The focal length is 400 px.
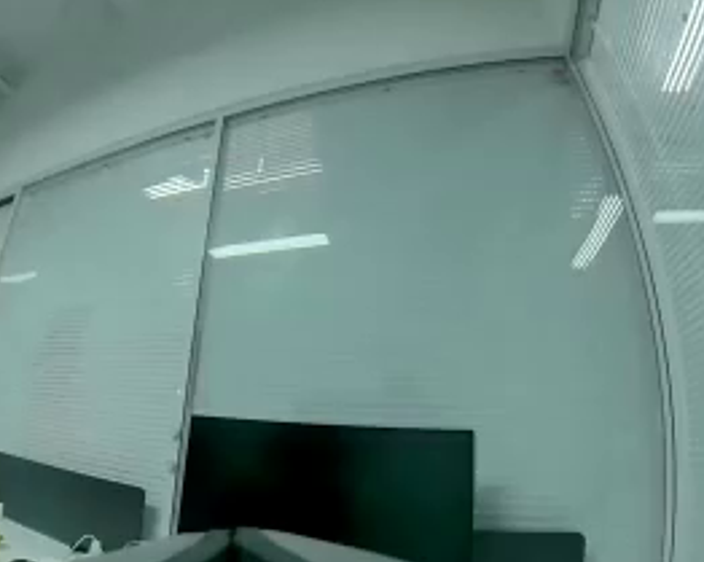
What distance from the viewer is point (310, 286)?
112.9 cm

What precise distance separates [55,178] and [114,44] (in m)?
0.946

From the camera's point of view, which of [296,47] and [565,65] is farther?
[296,47]

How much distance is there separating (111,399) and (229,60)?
4.689 feet

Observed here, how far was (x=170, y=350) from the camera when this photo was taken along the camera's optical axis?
114.4cm

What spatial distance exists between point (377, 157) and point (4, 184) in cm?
212.7

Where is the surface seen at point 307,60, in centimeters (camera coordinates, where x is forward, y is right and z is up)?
(144.3, -13.0, 81.9)

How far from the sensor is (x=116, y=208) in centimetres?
145.6

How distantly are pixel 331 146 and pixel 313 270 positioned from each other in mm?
428

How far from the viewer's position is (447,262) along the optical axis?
1.070 meters

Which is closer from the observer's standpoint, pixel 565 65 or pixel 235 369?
pixel 235 369

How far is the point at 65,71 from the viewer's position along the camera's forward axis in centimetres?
205.6

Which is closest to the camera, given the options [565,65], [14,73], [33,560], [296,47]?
[33,560]

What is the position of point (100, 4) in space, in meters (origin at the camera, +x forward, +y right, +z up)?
(2.096, -1.506, 1.902)

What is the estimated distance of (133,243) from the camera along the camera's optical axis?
135.6 cm

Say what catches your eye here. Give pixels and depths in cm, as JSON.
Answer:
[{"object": "monitor", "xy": [331, 496], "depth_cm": 75.0}]

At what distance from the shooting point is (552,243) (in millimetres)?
1031

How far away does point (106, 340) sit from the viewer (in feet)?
4.003
